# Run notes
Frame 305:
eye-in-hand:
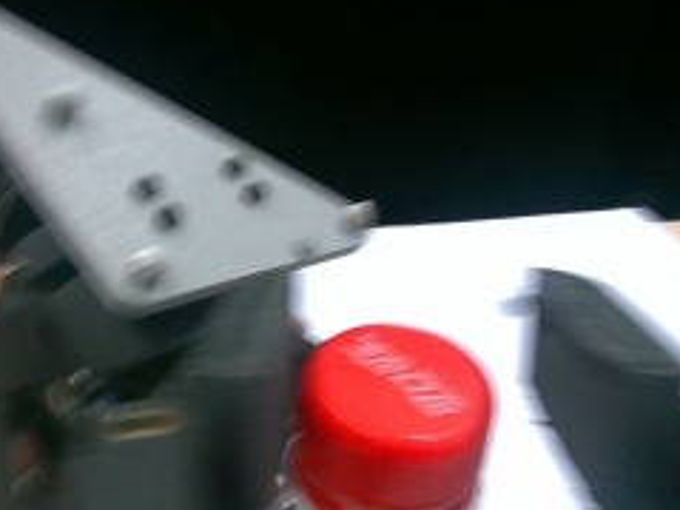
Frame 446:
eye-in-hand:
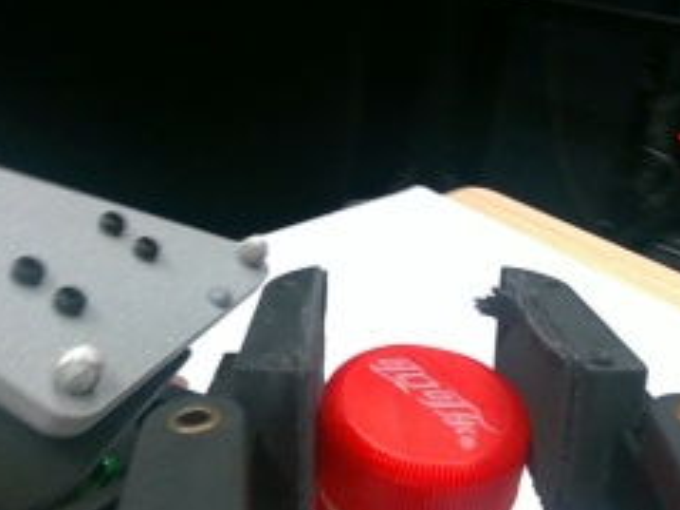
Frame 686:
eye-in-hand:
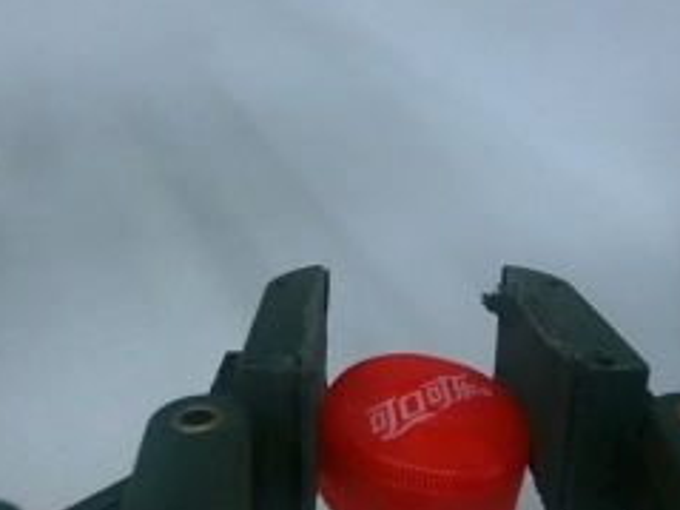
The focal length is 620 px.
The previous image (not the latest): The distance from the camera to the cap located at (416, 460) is 8 cm.
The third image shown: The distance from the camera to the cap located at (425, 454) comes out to 8 cm.
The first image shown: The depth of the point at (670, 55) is 146 cm.
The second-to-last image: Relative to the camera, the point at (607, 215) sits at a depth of 168 cm.
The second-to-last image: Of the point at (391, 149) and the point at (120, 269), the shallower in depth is the point at (120, 269).
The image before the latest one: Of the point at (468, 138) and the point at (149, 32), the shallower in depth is the point at (149, 32).
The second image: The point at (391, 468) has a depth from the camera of 8 cm.
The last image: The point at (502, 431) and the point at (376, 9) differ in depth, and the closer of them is the point at (502, 431).
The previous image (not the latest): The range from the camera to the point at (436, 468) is 8 cm.
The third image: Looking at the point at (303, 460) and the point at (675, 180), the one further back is the point at (675, 180).
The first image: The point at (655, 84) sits 151 cm from the camera.
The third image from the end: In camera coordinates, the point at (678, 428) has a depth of 7 cm.
